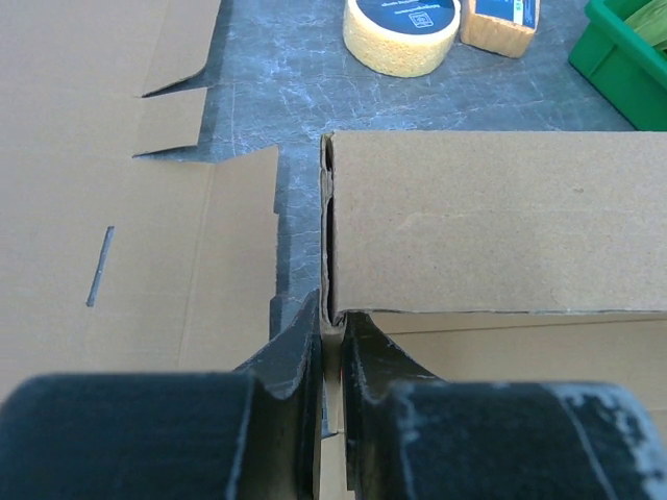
Check which of the spot at column 157, row 52 and the spot at column 626, row 354 is farther from the camera.
the spot at column 157, row 52

Check which of the spot at column 391, row 101 and the spot at column 419, row 143 is farther from the camera.
the spot at column 391, row 101

Check which of the spot at column 578, row 27 and the spot at column 229, row 155 is farther from the camera.
the spot at column 578, row 27

Compute the norm of the vector from the spot at column 200, row 175 to the spot at column 626, row 354. Answer in inches.
13.0 inches

The spot at column 200, row 175 is less than 6 inches from camera, true?
no

dist the spot at column 157, row 52 to the spot at column 391, row 101? Answer in inches.
8.4 inches

